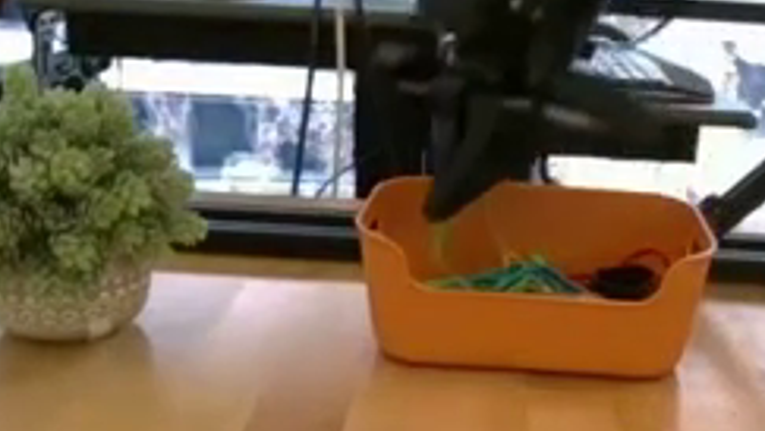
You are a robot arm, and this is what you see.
Query: To group a napkin with the shallow rectangular orange bin at <583, 228>, which side of the photo, left or right, should it be placed on?
Result: right
Query: If the camera had to face away from the shallow rectangular orange bin at <583, 228>, which way would it rotate, right or left?
Result: left
